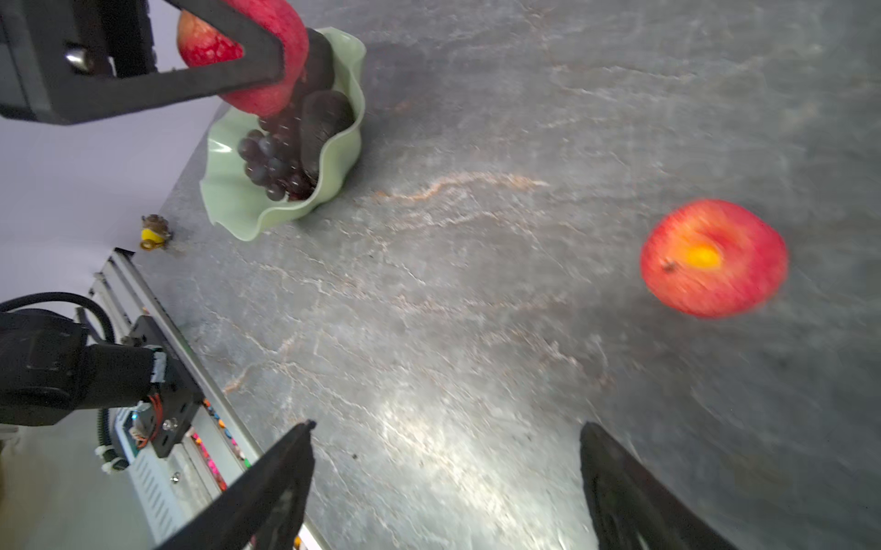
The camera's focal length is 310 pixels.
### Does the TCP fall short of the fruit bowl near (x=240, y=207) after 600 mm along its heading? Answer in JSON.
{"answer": false}

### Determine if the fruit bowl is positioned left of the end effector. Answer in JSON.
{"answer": true}

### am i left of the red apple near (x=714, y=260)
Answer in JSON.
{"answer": true}

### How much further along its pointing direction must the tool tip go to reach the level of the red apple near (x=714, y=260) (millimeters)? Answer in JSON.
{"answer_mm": 64}

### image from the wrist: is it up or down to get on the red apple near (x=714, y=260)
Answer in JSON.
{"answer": "up"}

